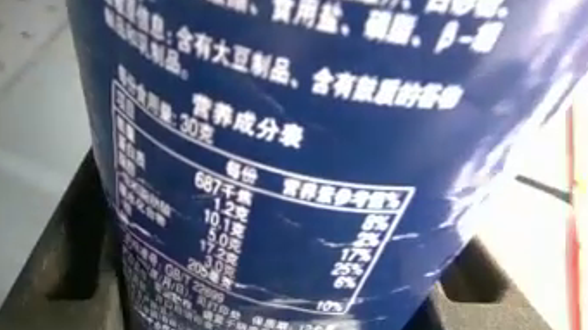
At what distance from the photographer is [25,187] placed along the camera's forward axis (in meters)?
0.23

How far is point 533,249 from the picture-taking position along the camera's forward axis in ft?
0.95

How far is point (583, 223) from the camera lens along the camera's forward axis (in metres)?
0.32

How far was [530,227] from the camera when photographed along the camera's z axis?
0.30 m

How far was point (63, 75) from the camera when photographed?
268 millimetres

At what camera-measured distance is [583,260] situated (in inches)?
12.03

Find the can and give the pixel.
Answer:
(286,101)

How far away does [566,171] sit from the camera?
33.2 centimetres
